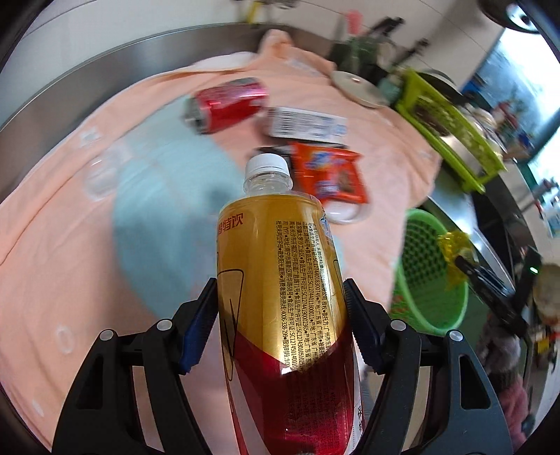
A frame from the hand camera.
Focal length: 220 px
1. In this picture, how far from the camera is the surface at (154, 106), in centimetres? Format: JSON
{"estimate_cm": 26.8}
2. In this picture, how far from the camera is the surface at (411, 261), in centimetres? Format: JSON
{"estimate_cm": 49.4}
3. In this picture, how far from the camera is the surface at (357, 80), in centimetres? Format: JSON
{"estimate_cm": 54.6}
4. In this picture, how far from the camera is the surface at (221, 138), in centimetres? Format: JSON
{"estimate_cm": 27.7}
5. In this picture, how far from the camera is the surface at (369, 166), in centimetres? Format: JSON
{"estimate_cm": 34.3}
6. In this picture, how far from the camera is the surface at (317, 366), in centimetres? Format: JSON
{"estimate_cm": 7.0}
